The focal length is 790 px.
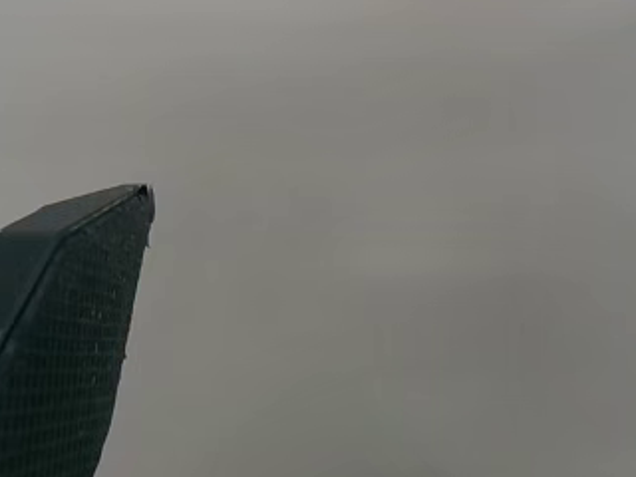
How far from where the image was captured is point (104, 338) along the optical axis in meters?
0.086

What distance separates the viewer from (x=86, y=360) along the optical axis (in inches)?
3.17

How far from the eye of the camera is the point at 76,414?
0.256 ft

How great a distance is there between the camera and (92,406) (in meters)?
0.082

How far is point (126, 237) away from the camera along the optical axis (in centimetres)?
9.4

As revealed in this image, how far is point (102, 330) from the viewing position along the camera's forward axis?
0.086 metres

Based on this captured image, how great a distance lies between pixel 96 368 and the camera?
0.274ft
